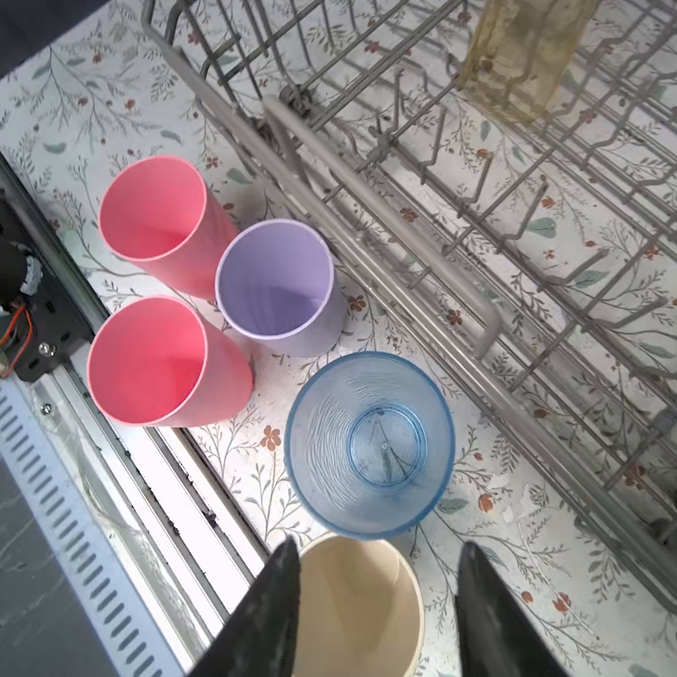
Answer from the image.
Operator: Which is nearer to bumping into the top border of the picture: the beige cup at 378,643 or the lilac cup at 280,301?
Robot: The lilac cup.
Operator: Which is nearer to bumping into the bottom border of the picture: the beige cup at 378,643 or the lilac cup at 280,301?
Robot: The beige cup.
